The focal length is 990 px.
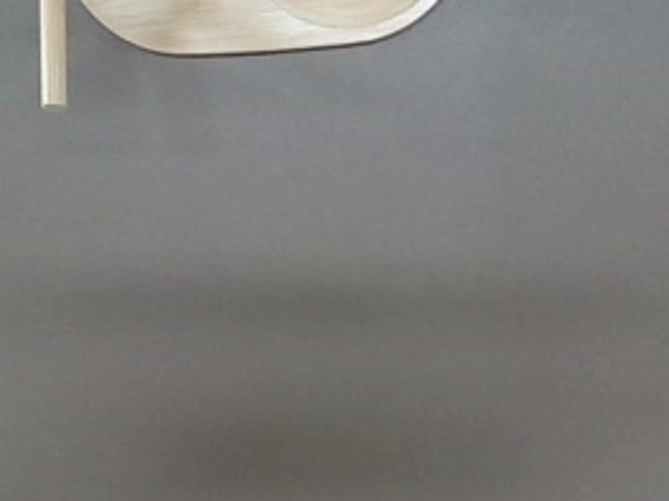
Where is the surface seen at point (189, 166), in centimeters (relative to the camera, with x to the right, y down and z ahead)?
(-7.9, -4.5, 54.9)

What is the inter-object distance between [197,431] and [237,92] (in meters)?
0.196

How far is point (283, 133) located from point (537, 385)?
0.205m

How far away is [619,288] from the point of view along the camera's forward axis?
559mm

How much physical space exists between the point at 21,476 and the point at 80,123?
21.2 centimetres

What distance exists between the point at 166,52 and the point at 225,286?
0.131 m

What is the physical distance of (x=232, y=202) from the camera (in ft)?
1.813

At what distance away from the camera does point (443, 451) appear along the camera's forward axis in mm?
576

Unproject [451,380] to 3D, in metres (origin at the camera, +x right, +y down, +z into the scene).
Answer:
(0.068, 0.076, 0.569)

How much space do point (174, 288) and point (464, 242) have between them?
166mm

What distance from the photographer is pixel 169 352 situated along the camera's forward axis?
0.567 meters

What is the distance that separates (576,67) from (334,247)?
0.537ft

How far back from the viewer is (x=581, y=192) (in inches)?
21.63

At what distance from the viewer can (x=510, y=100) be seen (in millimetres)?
541

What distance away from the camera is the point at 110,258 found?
0.558m

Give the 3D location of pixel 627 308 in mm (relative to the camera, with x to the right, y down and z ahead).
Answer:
(168, 34, 561)

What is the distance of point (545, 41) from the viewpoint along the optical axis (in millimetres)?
536

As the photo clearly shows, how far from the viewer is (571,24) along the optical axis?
534 millimetres
